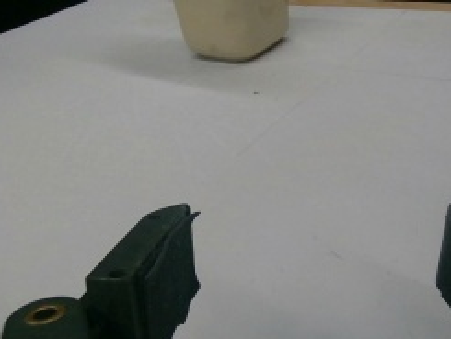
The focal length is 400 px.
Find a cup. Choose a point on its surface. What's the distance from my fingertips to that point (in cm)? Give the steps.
Where the fingertips would meet: at (316, 244), depth ≈ 11.2 cm
Cup: at (231, 28), depth ≈ 32.4 cm
Forward = object depth - fingertip depth = 32.4 - 11.2 = 21.2 cm
Right of the fingertips ≈ -5.2 cm
Down from the fingertips ≈ -16.3 cm
Distance = √(forward² + right² + down²) = √(21.2² + (-5.2)² + (-16.3)²) = 27.2 cm
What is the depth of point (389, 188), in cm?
19.9
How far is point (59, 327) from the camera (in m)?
0.063
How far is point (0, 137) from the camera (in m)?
0.302
